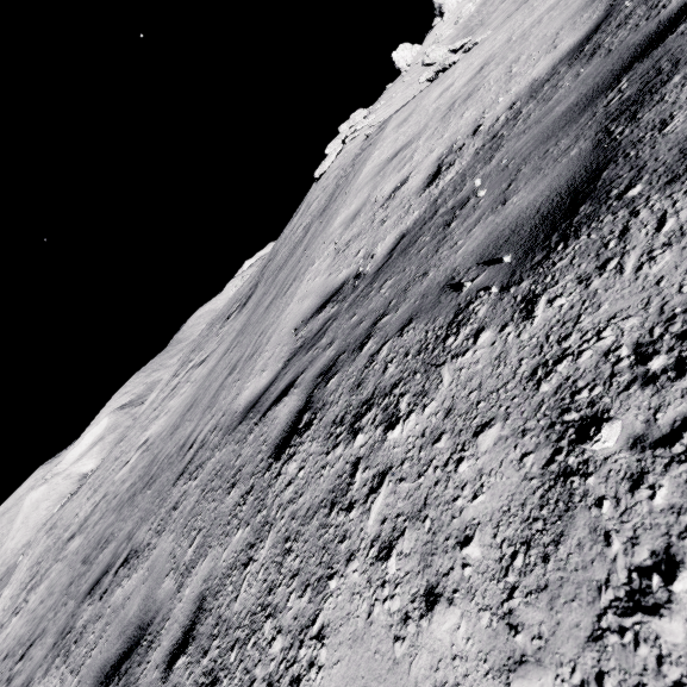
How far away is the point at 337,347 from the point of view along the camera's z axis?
3.38 meters

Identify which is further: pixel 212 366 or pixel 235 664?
pixel 212 366

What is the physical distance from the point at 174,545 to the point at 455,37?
139 ft

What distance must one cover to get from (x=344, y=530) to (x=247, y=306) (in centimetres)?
1917

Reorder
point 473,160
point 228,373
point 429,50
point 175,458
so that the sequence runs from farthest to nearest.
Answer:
point 429,50, point 228,373, point 175,458, point 473,160

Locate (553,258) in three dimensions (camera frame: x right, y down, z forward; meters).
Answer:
(0.81, -0.33, 1.45)

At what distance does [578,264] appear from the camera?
1315 mm

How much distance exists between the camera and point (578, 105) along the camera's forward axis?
8.49ft

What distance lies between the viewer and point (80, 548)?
12.6m

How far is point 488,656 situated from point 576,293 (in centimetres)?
105

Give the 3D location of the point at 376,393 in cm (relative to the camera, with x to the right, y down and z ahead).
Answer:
(18, 27, 206)

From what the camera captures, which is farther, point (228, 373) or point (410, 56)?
point (410, 56)

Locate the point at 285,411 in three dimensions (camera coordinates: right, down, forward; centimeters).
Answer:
(-51, 59, 335)

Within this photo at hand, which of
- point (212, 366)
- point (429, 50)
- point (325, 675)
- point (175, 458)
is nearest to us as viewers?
point (325, 675)

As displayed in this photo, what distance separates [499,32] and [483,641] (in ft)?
36.5

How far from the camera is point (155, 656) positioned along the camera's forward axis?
8.45 feet

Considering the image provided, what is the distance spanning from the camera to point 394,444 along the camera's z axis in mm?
1640

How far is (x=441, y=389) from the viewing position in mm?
1581

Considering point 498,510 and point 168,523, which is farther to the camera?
point 168,523

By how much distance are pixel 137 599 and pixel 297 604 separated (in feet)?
10.8

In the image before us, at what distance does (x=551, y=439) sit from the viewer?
102 cm

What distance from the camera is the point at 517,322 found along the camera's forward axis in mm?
1417

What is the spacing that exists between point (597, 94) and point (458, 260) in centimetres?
146
